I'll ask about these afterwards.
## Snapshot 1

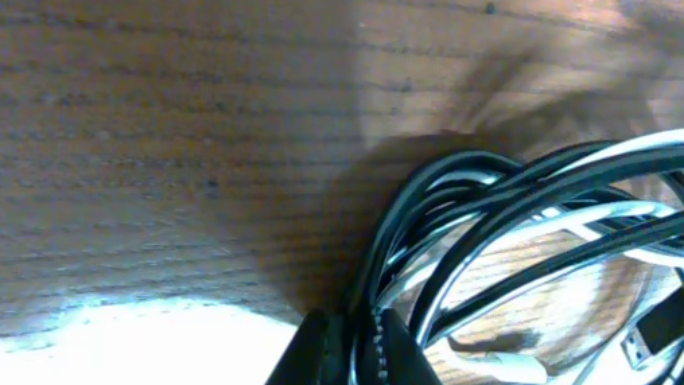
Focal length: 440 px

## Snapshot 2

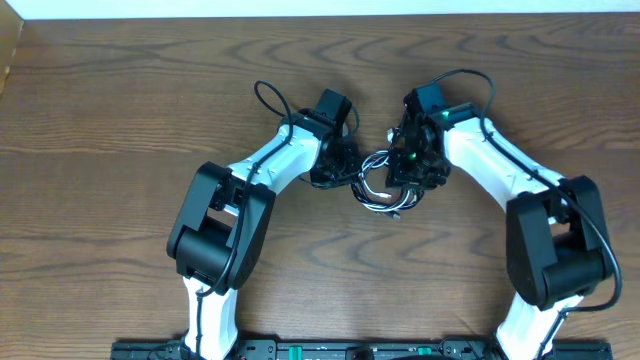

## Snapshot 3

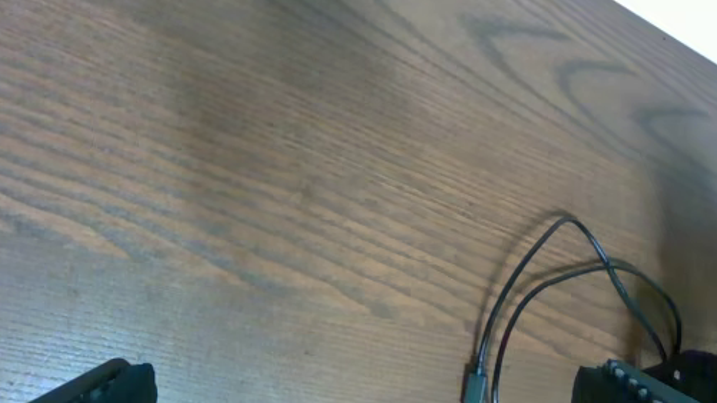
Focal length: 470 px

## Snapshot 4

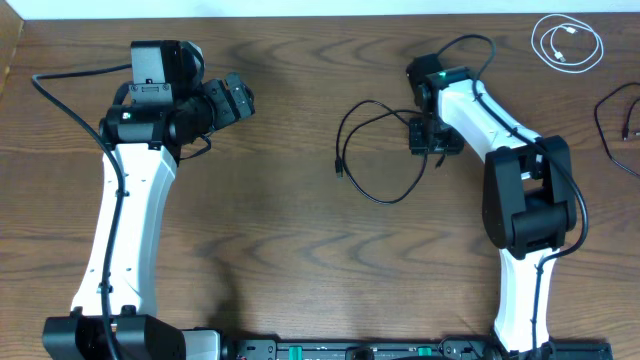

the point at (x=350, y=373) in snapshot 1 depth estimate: 8.7 cm
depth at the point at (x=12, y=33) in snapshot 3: 27.3 cm
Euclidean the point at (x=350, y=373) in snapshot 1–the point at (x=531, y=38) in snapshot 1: 7.5 cm
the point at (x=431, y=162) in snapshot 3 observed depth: 36.3 cm
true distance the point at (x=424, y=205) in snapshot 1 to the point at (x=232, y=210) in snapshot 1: 3.8 cm
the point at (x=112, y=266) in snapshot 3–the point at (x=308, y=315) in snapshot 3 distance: 12.4 cm
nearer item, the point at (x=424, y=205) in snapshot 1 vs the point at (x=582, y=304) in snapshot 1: the point at (x=424, y=205) in snapshot 1
